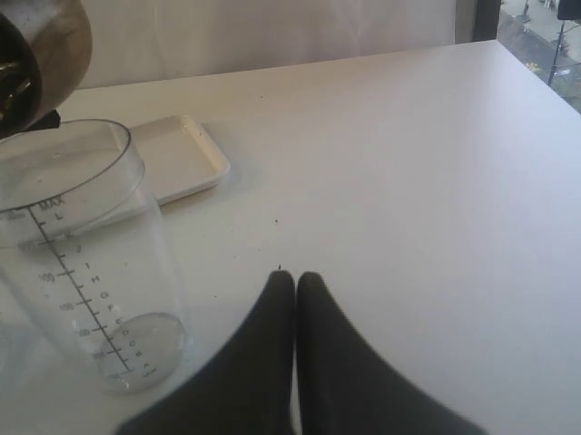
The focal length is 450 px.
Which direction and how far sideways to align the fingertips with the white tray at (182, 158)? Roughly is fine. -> Estimate: 5 inches to the left.
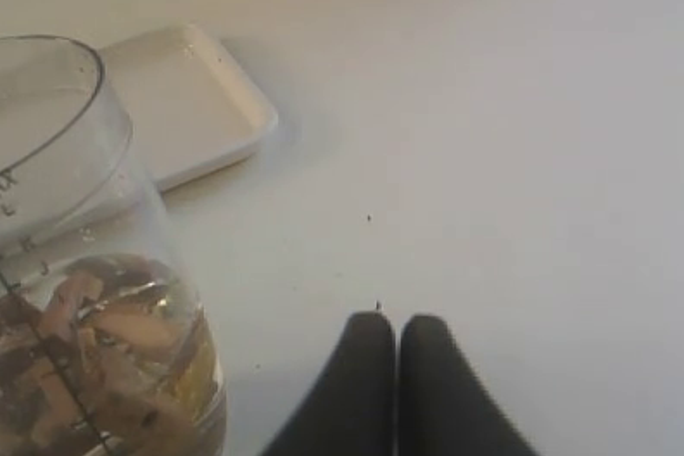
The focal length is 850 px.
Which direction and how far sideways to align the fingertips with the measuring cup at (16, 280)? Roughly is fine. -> Estimate: 4 inches to the left.
